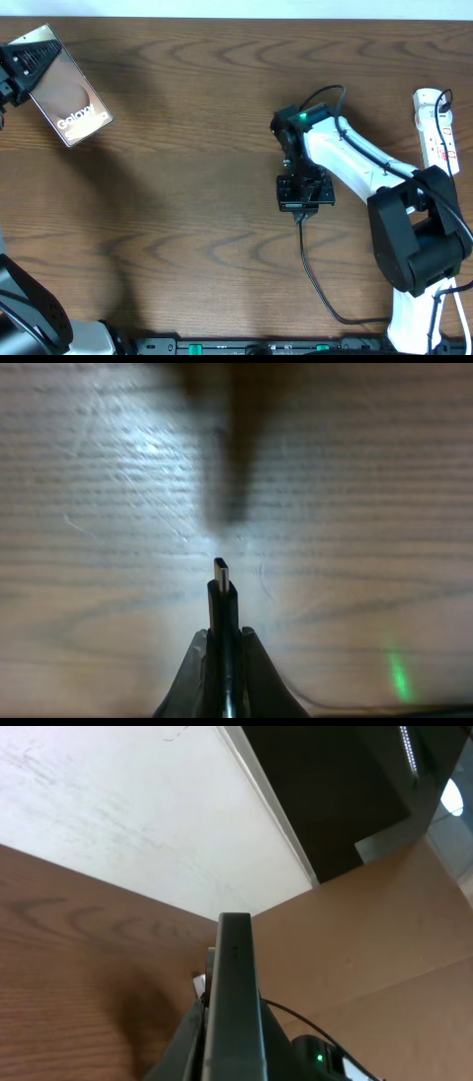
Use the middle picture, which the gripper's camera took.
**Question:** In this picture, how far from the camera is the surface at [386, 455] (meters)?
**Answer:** 0.09m

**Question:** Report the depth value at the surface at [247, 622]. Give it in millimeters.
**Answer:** 149mm

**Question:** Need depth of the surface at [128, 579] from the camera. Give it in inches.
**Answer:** 5in

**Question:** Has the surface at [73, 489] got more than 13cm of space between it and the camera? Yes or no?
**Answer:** No

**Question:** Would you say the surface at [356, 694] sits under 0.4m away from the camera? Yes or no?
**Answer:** Yes

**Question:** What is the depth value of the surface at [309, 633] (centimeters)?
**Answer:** 16cm

